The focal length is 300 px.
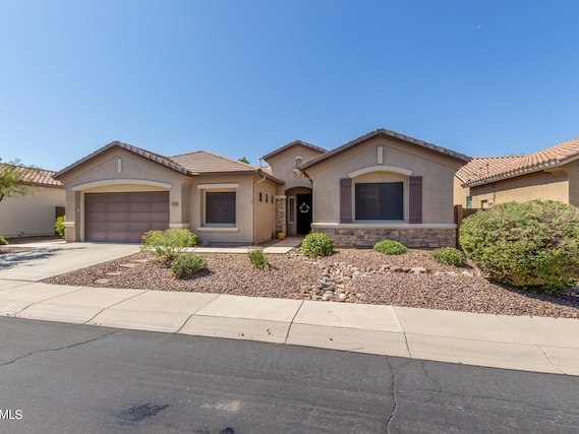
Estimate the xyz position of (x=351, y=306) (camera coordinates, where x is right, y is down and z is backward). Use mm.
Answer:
(1245, 1817, -6078)

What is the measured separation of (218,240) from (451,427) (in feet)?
39.1

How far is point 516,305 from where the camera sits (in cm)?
603

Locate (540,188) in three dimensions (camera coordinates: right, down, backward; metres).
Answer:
(10.51, -1.20, -12.93)

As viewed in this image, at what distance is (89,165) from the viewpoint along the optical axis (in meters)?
14.0

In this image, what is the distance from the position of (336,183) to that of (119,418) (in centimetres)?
1089

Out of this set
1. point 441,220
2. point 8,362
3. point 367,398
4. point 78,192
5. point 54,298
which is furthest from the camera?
point 78,192

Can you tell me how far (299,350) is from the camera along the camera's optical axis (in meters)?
4.32

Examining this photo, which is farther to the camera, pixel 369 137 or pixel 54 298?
pixel 369 137

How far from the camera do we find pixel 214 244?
13504 millimetres

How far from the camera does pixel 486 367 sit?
3.94 m

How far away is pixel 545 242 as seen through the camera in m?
6.22

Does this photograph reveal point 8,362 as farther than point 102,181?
No

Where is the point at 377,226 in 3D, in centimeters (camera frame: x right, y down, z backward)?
(350, 37, -1214)

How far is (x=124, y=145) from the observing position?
13418 millimetres

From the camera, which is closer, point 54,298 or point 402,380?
point 402,380

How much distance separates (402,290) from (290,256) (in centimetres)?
448

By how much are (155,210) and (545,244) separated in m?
13.9

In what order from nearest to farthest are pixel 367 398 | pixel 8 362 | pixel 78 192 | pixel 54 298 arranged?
pixel 367 398
pixel 8 362
pixel 54 298
pixel 78 192

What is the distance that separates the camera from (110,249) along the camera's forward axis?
12201mm

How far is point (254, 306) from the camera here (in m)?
6.00

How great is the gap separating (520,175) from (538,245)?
9.70 meters

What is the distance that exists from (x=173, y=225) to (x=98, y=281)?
17.8 feet
